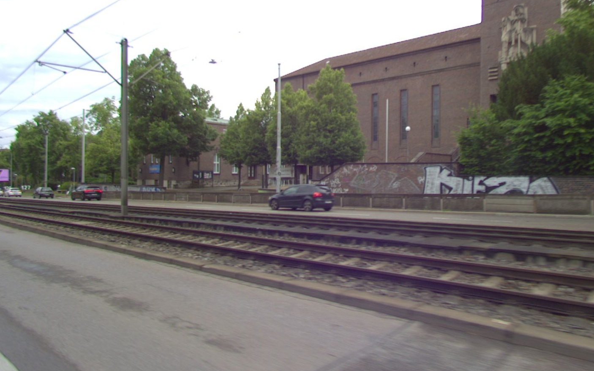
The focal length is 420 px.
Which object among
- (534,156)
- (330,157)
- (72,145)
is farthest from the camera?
(72,145)

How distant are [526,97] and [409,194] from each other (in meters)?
7.69

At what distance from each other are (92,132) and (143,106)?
2738 centimetres

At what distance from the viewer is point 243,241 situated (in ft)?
34.4

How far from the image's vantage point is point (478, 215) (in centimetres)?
1864

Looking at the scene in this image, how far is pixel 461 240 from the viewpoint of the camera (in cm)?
943

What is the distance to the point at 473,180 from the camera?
21042 mm

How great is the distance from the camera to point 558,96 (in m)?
18.5

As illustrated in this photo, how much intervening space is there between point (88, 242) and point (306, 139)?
27870mm

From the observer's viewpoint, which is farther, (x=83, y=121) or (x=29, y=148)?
(x=29, y=148)

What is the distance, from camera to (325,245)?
10085mm

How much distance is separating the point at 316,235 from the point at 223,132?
160ft

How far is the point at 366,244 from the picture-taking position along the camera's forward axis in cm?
934

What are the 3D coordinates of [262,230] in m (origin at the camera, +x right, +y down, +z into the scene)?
(-1.11, 1.40, 13.83)

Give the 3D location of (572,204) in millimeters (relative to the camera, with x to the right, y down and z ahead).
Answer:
(11049, 733, 16258)

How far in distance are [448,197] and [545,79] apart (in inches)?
279

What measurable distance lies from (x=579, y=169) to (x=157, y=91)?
4187 centimetres

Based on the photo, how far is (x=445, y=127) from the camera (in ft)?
160

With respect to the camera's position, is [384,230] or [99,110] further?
[99,110]

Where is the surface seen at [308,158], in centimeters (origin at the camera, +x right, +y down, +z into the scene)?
(100, -229, 3668)

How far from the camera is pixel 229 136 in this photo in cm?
4831

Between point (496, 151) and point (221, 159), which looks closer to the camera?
point (496, 151)

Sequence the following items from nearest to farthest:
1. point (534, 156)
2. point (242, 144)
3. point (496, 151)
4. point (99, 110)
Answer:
point (534, 156)
point (496, 151)
point (242, 144)
point (99, 110)
